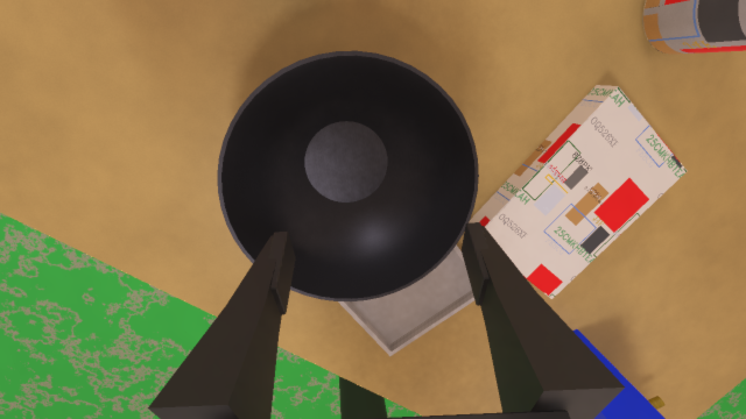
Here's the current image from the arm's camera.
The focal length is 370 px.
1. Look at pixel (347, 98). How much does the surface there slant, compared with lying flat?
43°
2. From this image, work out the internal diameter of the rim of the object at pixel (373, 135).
15 centimeters
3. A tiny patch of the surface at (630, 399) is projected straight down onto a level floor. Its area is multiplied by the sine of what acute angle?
0°
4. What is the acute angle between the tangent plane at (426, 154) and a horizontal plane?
50°
